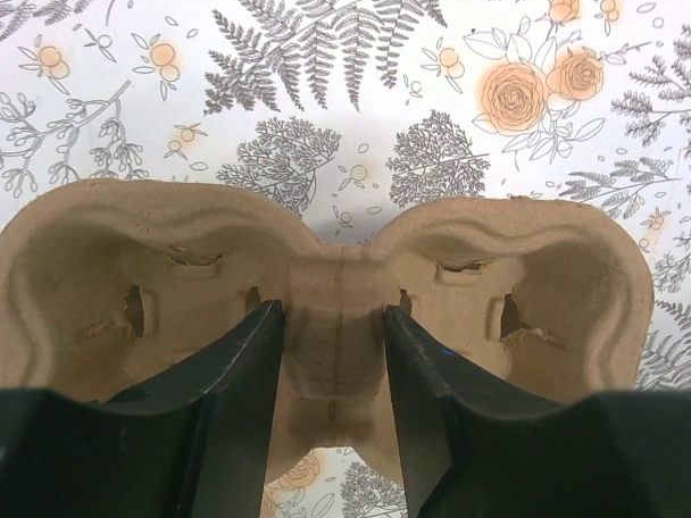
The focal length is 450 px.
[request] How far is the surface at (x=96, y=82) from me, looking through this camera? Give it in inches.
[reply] About 9.1 in from the camera.
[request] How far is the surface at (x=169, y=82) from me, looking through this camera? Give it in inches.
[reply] About 9.3 in from the camera.
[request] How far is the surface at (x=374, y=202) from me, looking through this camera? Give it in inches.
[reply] About 10.0 in from the camera.
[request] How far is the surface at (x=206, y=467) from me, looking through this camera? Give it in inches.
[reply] About 2.5 in from the camera.
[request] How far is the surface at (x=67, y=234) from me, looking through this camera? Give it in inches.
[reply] About 5.3 in from the camera.
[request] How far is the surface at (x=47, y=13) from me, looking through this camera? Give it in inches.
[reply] About 8.9 in from the camera.
